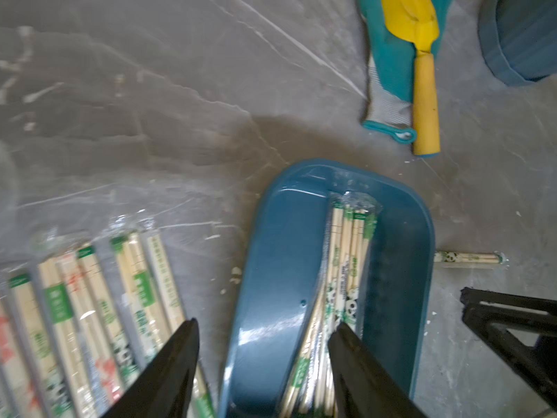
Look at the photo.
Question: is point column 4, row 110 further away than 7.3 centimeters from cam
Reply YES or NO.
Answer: YES

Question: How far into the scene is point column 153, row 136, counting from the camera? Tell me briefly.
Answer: Looks like 19.3 centimeters.

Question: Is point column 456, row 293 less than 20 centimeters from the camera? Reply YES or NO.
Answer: NO

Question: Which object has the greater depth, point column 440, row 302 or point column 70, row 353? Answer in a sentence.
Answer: Point column 440, row 302 is the farther one.

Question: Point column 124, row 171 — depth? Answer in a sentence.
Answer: I'd say 18.6 centimeters.

